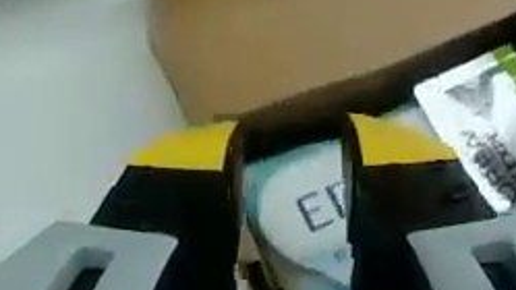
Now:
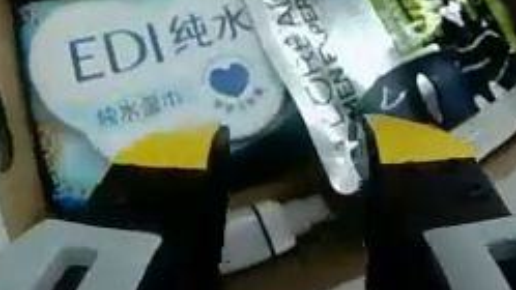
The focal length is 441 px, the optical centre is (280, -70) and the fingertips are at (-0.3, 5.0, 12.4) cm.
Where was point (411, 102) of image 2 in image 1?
out of view
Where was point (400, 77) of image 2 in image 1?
out of view
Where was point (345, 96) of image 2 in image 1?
out of view
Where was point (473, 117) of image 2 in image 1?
out of view
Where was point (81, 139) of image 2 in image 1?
[319, 277]
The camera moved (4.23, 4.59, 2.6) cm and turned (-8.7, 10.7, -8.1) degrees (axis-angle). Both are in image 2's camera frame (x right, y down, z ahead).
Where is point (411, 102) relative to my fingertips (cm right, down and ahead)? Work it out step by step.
In image 1: out of view, so can't triangulate
Estimated depth: about 18.0 cm
Right of the camera: about 5.8 cm
Down from the camera: about 7.7 cm
From the fingertips = (right, down, depth) - fingertips = (5.8, 7.7, 18.0) - (-0.3, 5.0, 12.4) = (6.1, 2.7, 5.6) cm
Is that point where the fingertips would close? no
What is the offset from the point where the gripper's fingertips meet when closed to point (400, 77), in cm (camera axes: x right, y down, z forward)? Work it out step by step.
In image 1: out of view, so can't triangulate
Estimated depth: about 18.6 cm
Right of the camera: about 5.4 cm
Down from the camera: about 6.7 cm
From the fingertips = (right, down, depth) - fingertips = (5.4, 6.7, 18.6) - (-0.3, 5.0, 12.4) = (5.7, 1.7, 6.2) cm
Is that point where the fingertips would close? no
